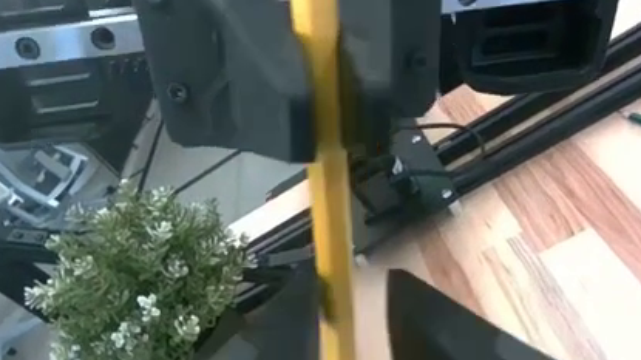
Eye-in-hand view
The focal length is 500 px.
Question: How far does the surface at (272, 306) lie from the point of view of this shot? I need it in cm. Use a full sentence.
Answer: The estimated depth of the surface at (272, 306) from the camera is 8.4 cm.

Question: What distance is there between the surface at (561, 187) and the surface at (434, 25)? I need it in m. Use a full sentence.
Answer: The distance of the surface at (561, 187) from the surface at (434, 25) is about 0.359 m.

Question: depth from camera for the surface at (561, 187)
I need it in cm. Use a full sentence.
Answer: The surface at (561, 187) is at a depth of 43.3 cm.

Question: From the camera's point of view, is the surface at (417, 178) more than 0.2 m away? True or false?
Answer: True

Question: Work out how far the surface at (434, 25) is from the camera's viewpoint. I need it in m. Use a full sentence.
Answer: The estimated depth of the surface at (434, 25) from the camera is 0.125 m.

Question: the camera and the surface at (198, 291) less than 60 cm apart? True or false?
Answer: True

